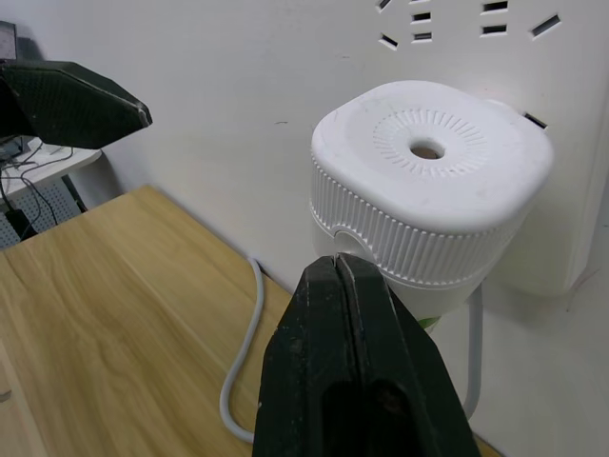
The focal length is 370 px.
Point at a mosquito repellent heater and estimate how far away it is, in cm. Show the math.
Location: (430, 171)
Opposite edges: (321, 121), (509, 242)
Size in pixels = √((509 - 321)² + (242 - 121)²) = 224 px
True size ≈ 5.8 cm
Distance from the camera = focal length · true size / size in pixels = 370 · 5.8 / 224 = 9.6 cm
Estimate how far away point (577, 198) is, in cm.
12.4
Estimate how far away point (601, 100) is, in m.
0.10
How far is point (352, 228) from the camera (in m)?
0.09
